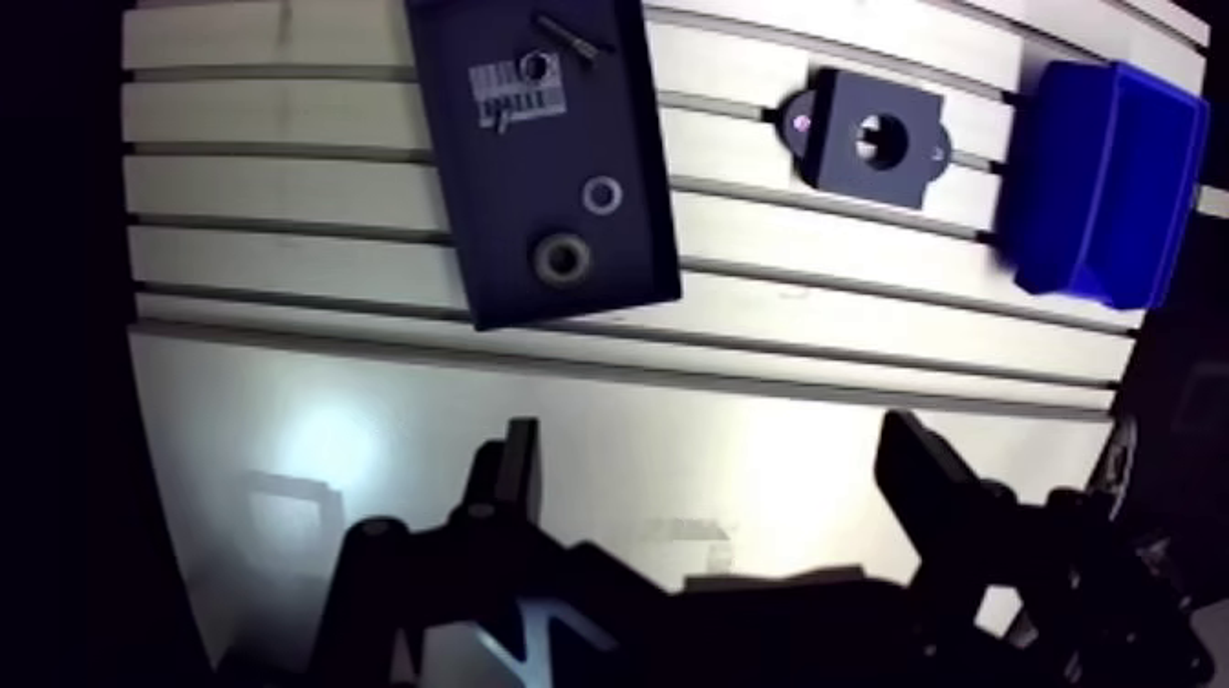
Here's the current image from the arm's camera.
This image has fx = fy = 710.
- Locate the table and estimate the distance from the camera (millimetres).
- (275,200), 407 mm
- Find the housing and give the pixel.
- (873,143)
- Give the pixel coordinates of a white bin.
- Not in frame.
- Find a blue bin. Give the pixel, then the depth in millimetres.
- (1098,182), 337 mm
